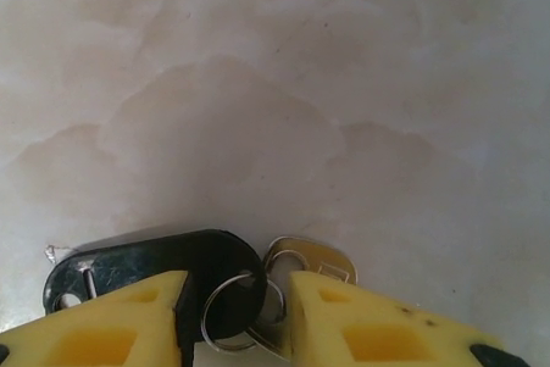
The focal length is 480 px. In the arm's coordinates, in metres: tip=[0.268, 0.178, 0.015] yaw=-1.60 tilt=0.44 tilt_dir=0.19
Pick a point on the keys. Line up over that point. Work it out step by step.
Keys: at (153, 259)
Going straight down, the gripper lands at: (242, 286)
Offset right in the image ~ -0.018 m
Offset up in the image ~ 0.005 m
Image right, in the arm's axes = (cos(yaw), sin(yaw)) = (cos(-1.60), sin(-1.60)) = (-0.029, -1.000)
Image up, in the arm's axes = (-sin(yaw), cos(yaw)) = (1.000, -0.029)
Move = offset right * image right + offset up * image up = -0.018 * (-0.029, -1.000) + 0.005 * (1.000, -0.029) = (0.006, 0.018) m
New position = tip + move = (0.268, 0.178) + (0.006, 0.018) = (0.274, 0.196) m
Distance to move = sqrt(0.006**2 + 0.018**2) = 0.019 m
Lined up already (within 0.02 m)? 0.019 < 0.02, so yes
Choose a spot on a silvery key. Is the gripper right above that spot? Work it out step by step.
Silvery key: at (318, 256)
Going straight down, the gripper lands at: (242, 286)
Offset right in the image ~ 0.016 m
Offset up in the image ~ 0.005 m
Image right, in the arm's axes = (cos(yaw), sin(yaw)) = (cos(-1.60), sin(-1.60)) = (-0.029, -1.000)
Image up, in the arm's axes = (-sin(yaw), cos(yaw)) = (1.000, -0.029)
Move = offset right * image right + offset up * image up = 0.016 * (-0.029, -1.000) + 0.005 * (1.000, -0.029) = (0.005, -0.016) m
New position = tip + move = (0.268, 0.178) + (0.005, -0.016) = (0.273, 0.162) m
Distance to move = sqrt(0.005**2 + (-0.016)**2) = 0.017 m
Lined up (within 0.02 m)? 0.017 < 0.02, so yes
